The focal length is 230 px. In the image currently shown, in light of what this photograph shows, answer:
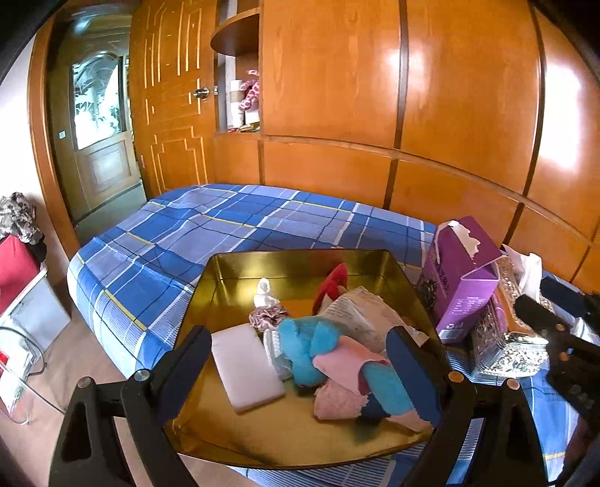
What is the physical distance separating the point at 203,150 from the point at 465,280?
1.387 metres

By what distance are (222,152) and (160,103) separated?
3.228ft

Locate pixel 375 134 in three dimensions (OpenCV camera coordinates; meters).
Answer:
(0.192, -0.314, 0.484)

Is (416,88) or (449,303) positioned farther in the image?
(416,88)

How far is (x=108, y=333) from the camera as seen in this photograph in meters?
0.277

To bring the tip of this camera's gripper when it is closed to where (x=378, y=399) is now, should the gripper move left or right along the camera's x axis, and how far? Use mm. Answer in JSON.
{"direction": "right", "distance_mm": 60}

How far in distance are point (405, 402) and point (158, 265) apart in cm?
43.6

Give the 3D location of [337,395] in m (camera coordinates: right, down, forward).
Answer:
(0.036, 0.121, 0.181)

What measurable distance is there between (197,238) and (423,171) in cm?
55.5

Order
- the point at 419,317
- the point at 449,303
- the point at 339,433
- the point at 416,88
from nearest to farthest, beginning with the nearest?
the point at 339,433
the point at 449,303
the point at 419,317
the point at 416,88

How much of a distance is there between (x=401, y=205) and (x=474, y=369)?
46.1 centimetres

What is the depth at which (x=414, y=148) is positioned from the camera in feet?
1.510

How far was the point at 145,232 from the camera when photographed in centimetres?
48.6

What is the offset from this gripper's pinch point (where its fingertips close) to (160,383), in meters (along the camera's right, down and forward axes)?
(-0.048, 0.008, -0.068)

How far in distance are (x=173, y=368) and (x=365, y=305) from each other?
21.1 centimetres

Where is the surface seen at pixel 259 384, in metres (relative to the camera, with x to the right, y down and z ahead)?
(-0.038, 0.121, 0.202)

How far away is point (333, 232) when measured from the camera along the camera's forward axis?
0.465 meters

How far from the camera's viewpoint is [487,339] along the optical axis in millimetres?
193

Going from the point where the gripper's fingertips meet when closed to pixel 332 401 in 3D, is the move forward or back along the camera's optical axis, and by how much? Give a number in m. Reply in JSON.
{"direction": "forward", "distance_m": 0.050}

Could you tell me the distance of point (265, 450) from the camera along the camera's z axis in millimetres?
169

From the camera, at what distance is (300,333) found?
0.205 meters

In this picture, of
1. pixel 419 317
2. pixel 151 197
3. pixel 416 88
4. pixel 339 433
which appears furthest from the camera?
pixel 151 197

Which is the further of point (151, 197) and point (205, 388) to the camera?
point (151, 197)

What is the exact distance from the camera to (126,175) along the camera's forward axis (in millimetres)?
2528

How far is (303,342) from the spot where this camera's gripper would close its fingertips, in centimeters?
7.9

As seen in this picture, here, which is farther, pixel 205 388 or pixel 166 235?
pixel 166 235

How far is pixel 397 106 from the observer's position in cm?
41.8
